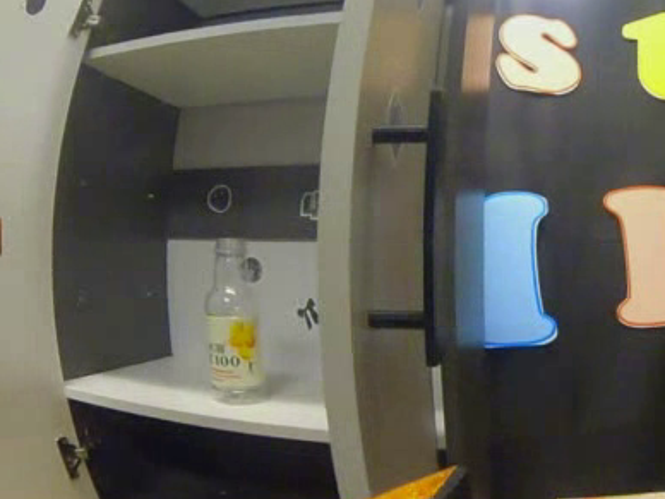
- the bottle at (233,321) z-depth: 63 cm
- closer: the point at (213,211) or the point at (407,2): The point at (407,2)
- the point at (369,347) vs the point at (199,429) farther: The point at (199,429)
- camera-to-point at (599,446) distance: 88 cm
